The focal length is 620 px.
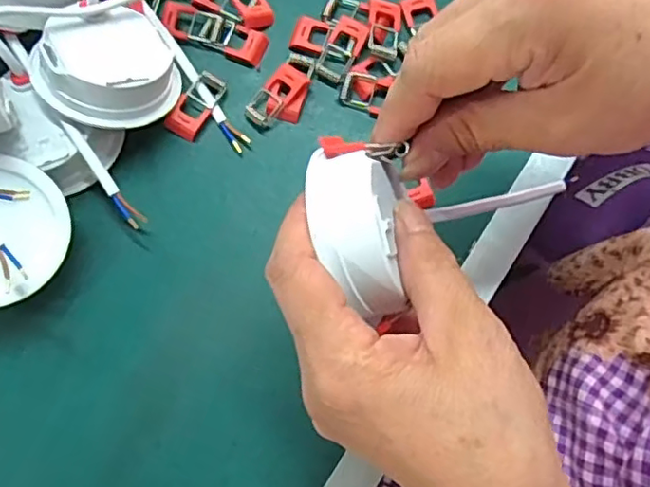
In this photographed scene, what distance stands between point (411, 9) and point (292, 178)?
11.4 cm

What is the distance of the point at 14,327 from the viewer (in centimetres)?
30.4

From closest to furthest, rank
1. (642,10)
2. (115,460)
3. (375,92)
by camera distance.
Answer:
(642,10), (115,460), (375,92)

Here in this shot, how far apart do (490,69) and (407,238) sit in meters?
0.065

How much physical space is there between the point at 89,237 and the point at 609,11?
0.251 metres

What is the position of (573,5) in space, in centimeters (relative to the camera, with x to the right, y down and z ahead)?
(7.0, -6.7, 17.5)

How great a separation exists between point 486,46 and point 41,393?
0.830 ft

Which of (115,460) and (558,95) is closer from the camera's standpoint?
(558,95)

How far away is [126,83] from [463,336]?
7.68 inches

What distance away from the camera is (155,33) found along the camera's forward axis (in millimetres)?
318

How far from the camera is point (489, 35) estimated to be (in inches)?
7.19

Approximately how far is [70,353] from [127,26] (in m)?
0.166

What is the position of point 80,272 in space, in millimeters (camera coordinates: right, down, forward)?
(-124, 15, 311)

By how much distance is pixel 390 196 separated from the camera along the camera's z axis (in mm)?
233

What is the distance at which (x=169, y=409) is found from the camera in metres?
0.294

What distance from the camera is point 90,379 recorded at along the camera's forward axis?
0.298 meters

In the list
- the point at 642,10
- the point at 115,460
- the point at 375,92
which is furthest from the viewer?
the point at 375,92

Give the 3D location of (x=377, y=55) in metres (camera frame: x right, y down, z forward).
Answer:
(0.028, -0.100, 0.330)

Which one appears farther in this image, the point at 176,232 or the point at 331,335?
the point at 176,232

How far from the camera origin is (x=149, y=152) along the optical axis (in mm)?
324

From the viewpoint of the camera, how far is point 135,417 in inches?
11.53

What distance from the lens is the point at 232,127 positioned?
0.326m

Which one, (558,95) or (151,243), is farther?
(151,243)
